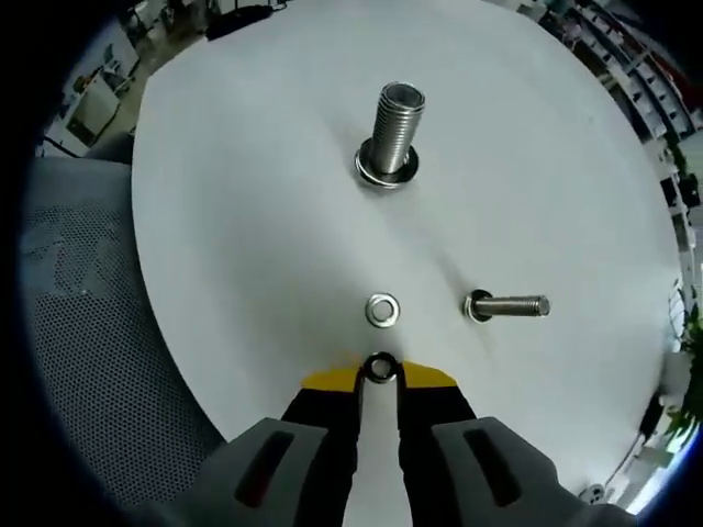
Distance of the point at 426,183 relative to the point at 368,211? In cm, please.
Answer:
4.4 centimeters or so.
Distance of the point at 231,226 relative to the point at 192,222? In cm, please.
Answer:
3.6 centimeters or so.
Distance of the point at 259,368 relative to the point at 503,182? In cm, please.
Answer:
21.4 centimeters or so.
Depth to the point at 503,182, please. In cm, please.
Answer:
About 15.0 centimeters.
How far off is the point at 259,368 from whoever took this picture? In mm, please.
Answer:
Roughly 120 millimeters.
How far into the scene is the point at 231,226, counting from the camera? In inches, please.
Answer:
Looks like 5.1 inches.
